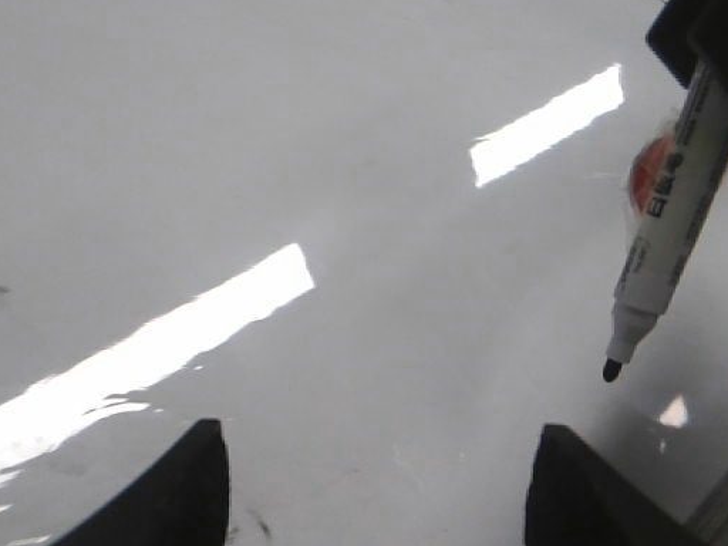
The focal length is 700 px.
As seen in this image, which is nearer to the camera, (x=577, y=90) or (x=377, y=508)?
(x=377, y=508)

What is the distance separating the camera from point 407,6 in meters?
0.431

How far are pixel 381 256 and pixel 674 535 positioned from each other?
23.6cm

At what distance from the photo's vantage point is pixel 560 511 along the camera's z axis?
0.313 feet

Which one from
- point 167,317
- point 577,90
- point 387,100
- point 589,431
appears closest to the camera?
point 167,317

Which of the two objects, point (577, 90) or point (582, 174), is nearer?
point (582, 174)

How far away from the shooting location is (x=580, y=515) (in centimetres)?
8.9

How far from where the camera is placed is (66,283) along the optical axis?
266 millimetres

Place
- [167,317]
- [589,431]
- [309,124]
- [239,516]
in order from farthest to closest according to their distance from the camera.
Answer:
[309,124] → [589,431] → [167,317] → [239,516]

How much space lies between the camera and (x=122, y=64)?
33.8 cm

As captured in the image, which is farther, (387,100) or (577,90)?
(577,90)

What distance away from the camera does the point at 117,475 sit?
0.759 ft

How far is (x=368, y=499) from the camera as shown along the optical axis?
9.72 inches

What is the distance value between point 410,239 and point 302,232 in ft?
0.166

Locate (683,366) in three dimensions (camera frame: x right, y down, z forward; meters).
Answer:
(0.147, 0.043, 0.322)

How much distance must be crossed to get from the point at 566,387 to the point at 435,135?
0.489 ft

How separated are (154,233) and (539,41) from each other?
0.288 metres

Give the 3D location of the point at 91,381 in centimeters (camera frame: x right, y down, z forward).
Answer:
(-9.4, 3.8, 24.7)

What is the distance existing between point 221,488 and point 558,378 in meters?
0.220

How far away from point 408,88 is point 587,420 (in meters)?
0.200

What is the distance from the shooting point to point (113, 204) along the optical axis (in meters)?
0.292

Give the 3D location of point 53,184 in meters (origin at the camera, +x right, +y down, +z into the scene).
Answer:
(-0.126, -0.036, 0.290)

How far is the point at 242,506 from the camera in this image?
235 mm
